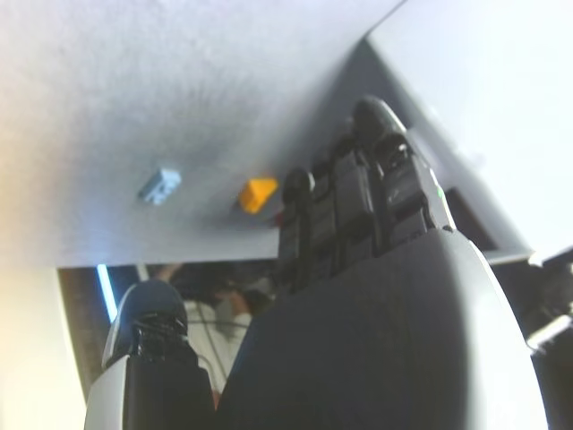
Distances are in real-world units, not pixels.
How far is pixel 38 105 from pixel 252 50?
11.5 centimetres

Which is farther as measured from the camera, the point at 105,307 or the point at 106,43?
the point at 105,307

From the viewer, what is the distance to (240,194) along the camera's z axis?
1.030 ft

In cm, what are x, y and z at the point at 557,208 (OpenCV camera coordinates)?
(11.6, -0.9, 13.4)

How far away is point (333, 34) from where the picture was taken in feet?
0.600

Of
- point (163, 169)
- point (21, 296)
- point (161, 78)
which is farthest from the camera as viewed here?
point (21, 296)

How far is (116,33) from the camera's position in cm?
13.4

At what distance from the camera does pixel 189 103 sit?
0.185 meters

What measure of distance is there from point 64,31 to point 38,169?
9.7cm

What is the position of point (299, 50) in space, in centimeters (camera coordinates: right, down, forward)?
(-0.4, -11.1, 18.4)

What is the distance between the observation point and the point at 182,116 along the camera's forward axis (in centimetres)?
19.1

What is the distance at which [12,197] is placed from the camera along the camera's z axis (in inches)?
7.48

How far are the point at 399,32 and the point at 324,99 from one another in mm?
72

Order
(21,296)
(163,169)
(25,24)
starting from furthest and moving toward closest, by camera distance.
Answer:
(21,296), (163,169), (25,24)

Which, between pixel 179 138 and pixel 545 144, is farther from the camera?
pixel 179 138

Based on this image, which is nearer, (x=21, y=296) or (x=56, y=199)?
(x=56, y=199)

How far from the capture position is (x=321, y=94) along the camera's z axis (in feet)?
0.746

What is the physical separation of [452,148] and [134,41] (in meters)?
0.170

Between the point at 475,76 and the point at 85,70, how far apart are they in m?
0.199

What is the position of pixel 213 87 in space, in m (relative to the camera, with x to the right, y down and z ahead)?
(-0.057, -0.087, 0.182)

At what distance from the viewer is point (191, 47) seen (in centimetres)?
15.4

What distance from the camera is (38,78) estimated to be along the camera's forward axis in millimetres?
136

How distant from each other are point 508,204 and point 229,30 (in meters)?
0.168
